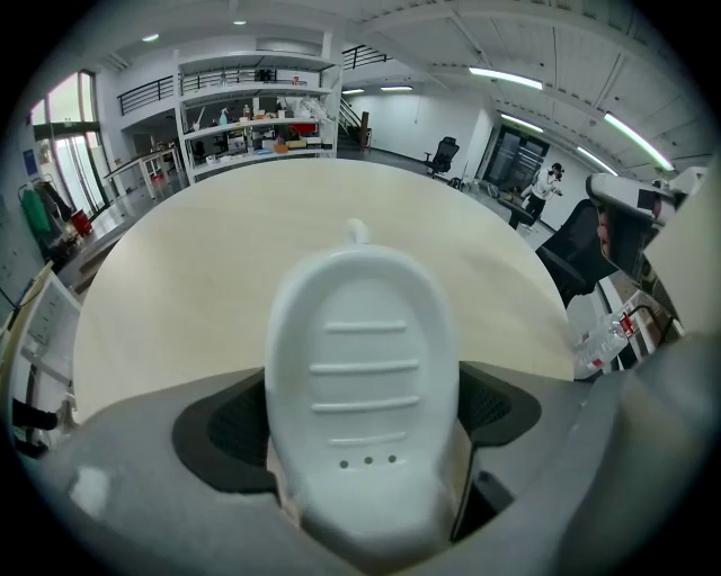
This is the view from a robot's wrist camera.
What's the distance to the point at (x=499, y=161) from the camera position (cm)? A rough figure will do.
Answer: Roughly 417 cm
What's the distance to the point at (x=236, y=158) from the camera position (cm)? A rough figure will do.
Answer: Roughly 143 cm
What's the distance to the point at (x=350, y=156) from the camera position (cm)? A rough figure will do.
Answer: Roughly 406 cm
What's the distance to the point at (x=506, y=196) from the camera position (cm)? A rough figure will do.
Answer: Roughly 421 cm
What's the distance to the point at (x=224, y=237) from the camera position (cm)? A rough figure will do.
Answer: Roughly 21 cm
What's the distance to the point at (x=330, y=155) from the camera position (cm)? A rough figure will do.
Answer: Roughly 217 cm
